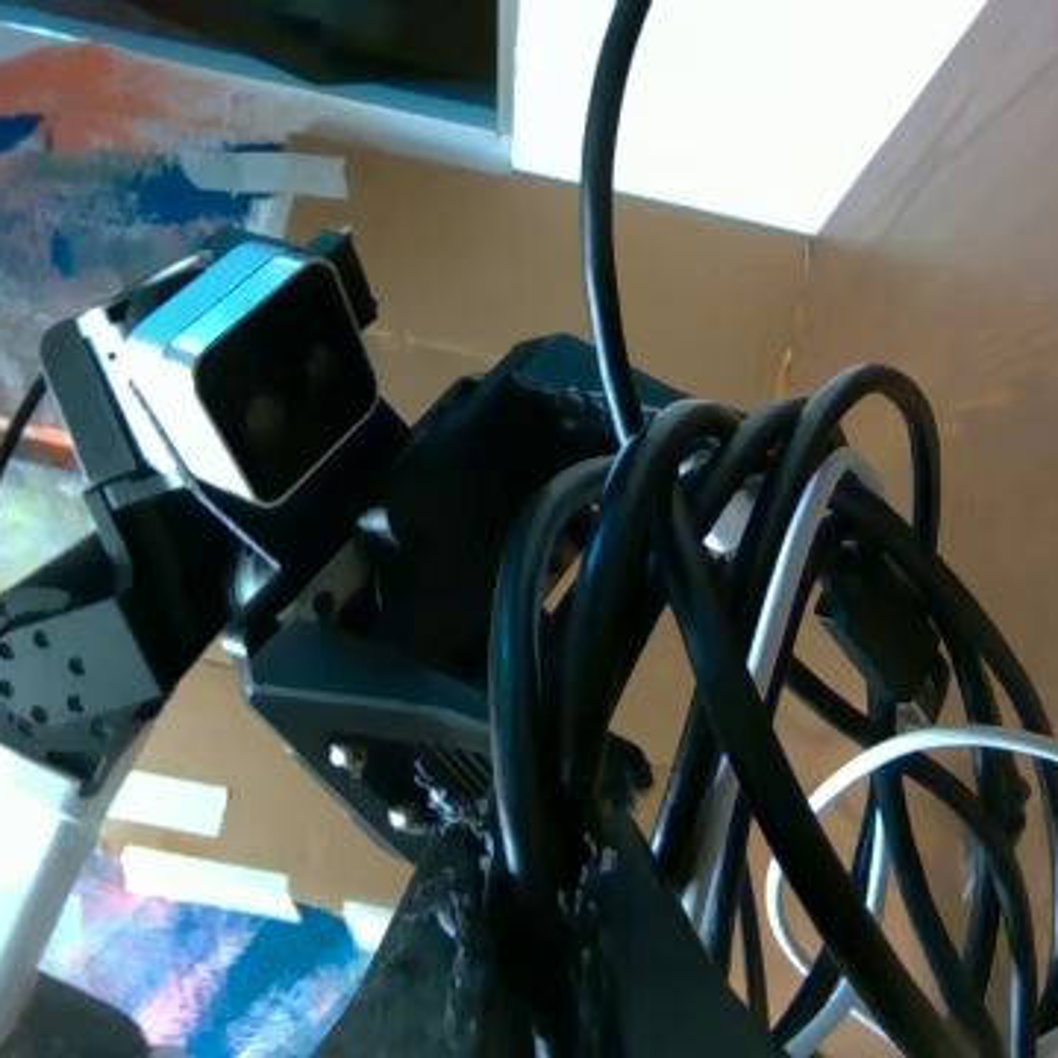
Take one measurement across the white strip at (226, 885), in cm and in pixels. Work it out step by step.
True span ≈ 16.5 cm
Endpoints: (125, 868), (290, 897)
Apparent span = √((290 − 125)² + (897 − 868)²) = 168 px
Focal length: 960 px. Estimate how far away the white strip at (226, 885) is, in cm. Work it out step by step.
Depth = focal length × true span ÷ apparent span = 960 × 16.5 ÷ 168 = 94.3 cm
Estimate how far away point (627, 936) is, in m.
0.065
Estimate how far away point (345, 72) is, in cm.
108.9
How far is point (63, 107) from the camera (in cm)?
108.0
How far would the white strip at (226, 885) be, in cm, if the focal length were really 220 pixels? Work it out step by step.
Depth = focal length × true span ÷ apparent span = 220 × 16.5 ÷ 168 = 21.6 cm
